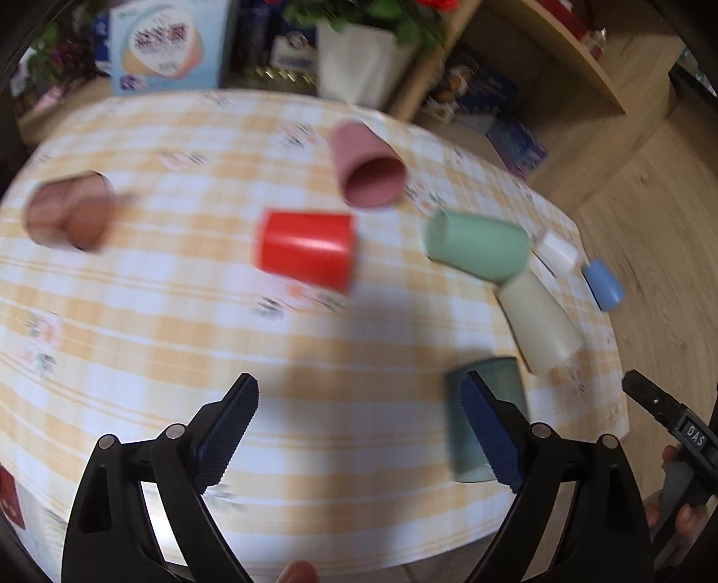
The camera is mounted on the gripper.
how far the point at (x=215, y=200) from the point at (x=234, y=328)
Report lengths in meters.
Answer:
approximately 0.134 m
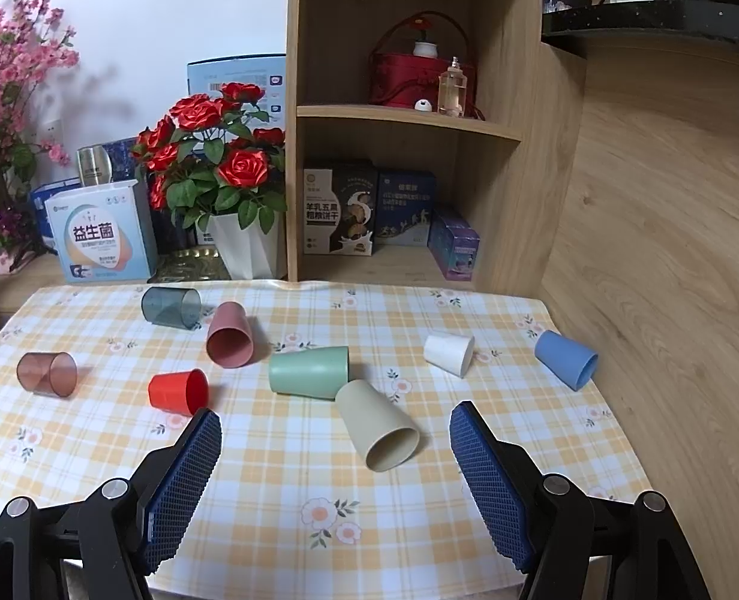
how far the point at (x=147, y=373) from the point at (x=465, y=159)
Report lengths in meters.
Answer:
approximately 0.857 m
